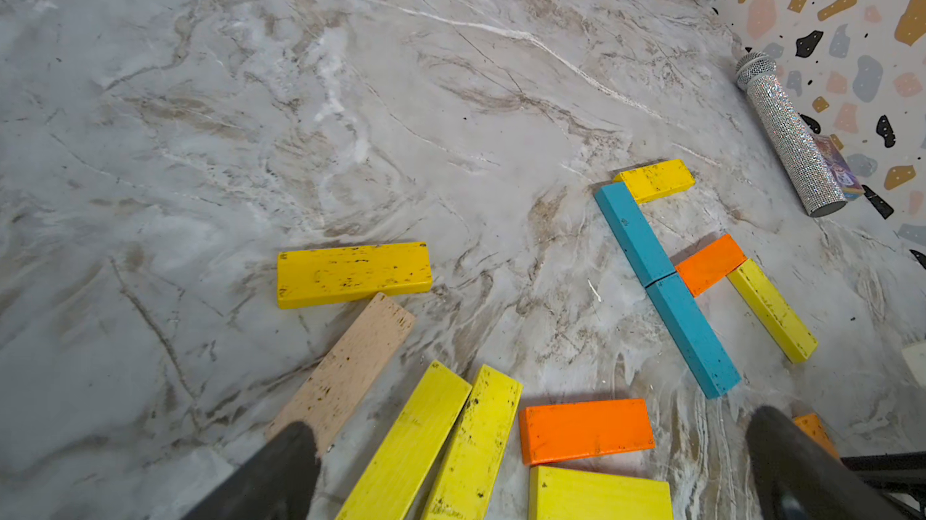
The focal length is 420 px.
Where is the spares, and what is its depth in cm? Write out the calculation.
Position in the image: (432, 459)
Opposite edges: (379, 446), (427, 475)
Size in pixels = √((427 − 379)² + (475 − 446)²) = 56 px
Physical size ≈ 2.9 cm
Depth = focal length × physical size ÷ size in pixels = 420 × 2.9 ÷ 56 = 21.8 cm
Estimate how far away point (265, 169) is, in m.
0.286
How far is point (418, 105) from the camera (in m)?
0.361
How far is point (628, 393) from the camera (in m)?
0.300
